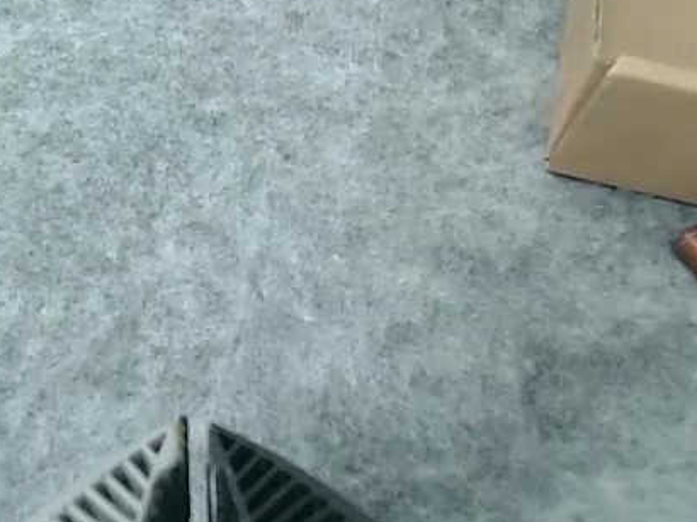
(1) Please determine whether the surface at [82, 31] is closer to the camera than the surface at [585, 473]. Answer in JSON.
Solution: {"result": false}
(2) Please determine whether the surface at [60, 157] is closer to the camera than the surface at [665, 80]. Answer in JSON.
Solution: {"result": false}
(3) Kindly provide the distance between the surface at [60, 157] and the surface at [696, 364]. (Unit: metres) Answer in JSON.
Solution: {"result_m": 0.174}
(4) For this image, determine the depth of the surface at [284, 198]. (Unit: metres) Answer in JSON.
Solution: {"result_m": 0.209}
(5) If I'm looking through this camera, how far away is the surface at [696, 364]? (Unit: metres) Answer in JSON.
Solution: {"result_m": 0.193}
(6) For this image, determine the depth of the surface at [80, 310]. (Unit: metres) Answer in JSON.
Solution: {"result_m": 0.190}
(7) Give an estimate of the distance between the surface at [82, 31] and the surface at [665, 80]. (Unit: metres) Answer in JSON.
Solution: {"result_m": 0.160}
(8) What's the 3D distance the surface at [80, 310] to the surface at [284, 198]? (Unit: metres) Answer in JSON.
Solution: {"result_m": 0.062}
